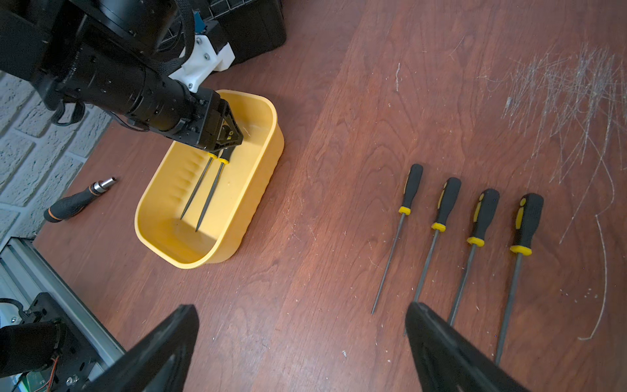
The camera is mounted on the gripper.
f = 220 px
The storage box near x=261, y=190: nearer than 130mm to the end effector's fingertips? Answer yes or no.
No.
